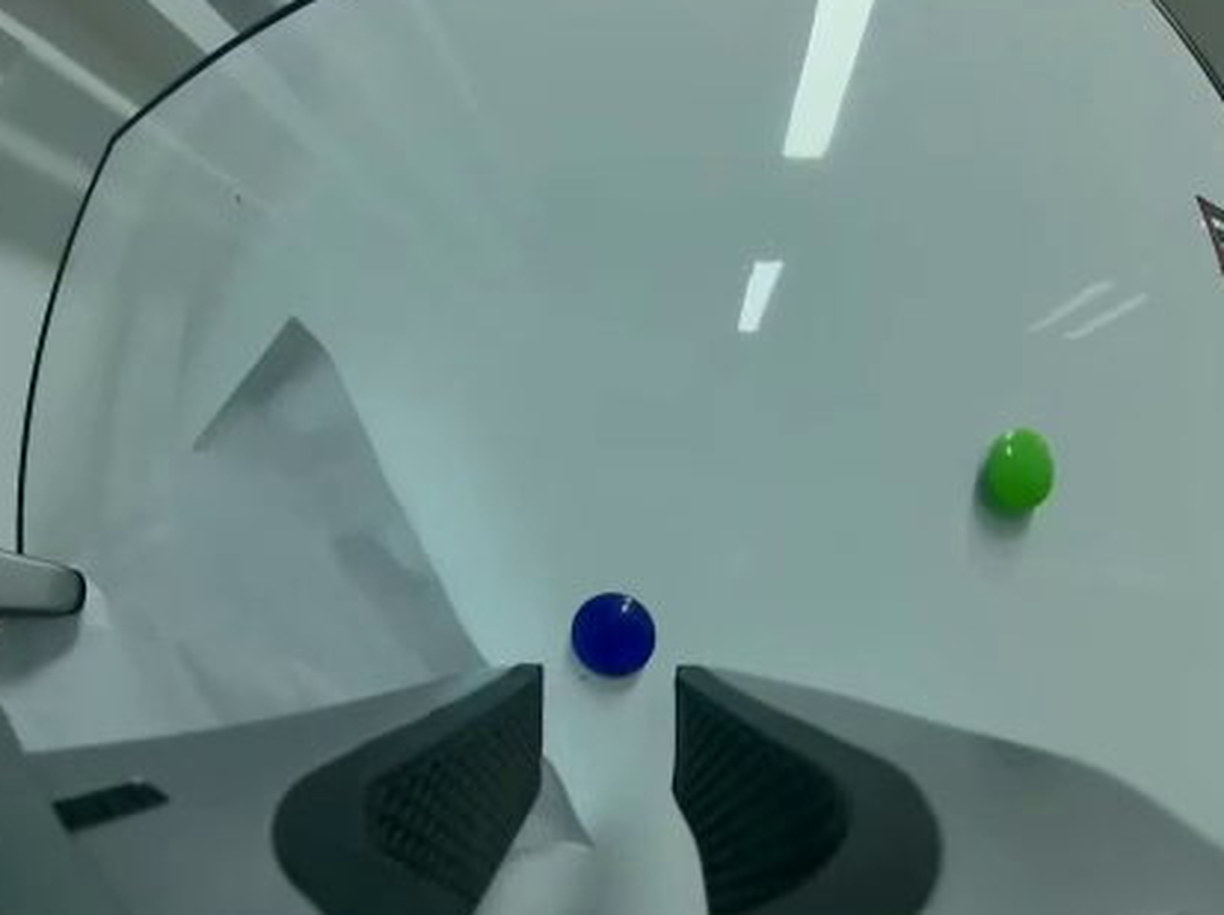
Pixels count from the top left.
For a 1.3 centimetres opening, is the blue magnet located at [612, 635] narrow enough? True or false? False
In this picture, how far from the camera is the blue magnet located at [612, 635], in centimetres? 15 centimetres
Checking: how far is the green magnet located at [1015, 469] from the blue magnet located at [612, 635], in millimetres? 160 millimetres
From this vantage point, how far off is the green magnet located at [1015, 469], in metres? 0.13 metres
